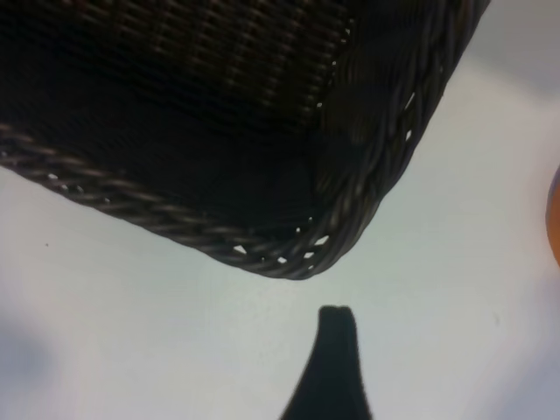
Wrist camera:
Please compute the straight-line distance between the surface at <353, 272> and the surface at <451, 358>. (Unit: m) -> about 0.081 m
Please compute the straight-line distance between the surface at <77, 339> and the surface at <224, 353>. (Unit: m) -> about 0.106 m
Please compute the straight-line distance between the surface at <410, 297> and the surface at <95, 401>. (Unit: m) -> about 0.232 m
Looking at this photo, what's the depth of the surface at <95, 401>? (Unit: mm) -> about 322 mm
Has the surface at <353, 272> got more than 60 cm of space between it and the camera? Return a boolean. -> false
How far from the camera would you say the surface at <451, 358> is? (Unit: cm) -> about 28.6 cm
